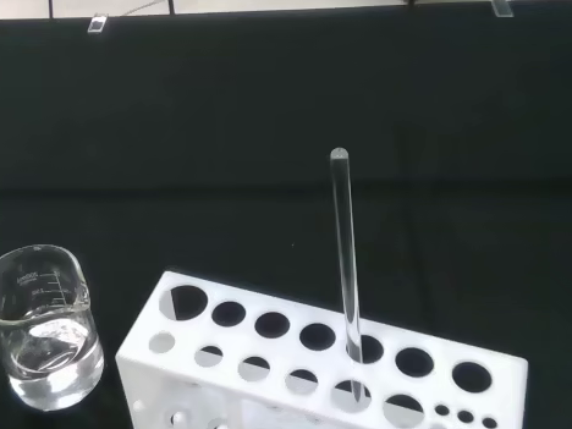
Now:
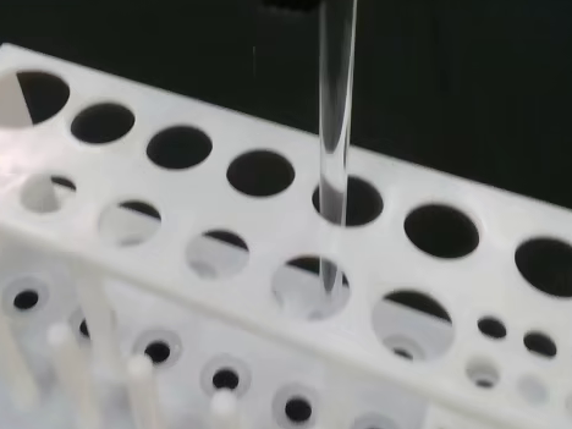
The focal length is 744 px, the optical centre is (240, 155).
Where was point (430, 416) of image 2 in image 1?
out of view
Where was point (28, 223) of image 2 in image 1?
[202, 373]
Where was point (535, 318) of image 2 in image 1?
[463, 404]
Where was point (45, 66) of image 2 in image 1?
[191, 282]
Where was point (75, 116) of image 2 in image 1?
[213, 311]
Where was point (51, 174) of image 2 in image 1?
[208, 345]
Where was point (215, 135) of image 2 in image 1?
[290, 316]
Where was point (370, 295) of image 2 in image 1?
[381, 398]
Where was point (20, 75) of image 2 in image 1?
[176, 288]
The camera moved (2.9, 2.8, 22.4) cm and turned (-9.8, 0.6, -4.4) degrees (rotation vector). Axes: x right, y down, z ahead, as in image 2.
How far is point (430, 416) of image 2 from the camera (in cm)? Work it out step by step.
In image 1: out of view, so can't triangulate
Depth by eye ~ 25.0 cm
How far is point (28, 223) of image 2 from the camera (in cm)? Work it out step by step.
In image 1: (202, 373)
Lens distortion: small
With the camera's turn undone = (202, 373) rotated by (9.8, -0.6, 4.4) degrees = (184, 237)
Disparity in x = 184 - 28 = 156 px
Pixels from centre = 184 - 240 = -56 px
Depth = (focal length * move right - pixels from centre * move ahead) / disparity = (744 * 2.9 - (-56) * 22.4) / 156 = (2157.6 - (-1254.4)) / 156 = 3412 / 156 = 21.9 cm
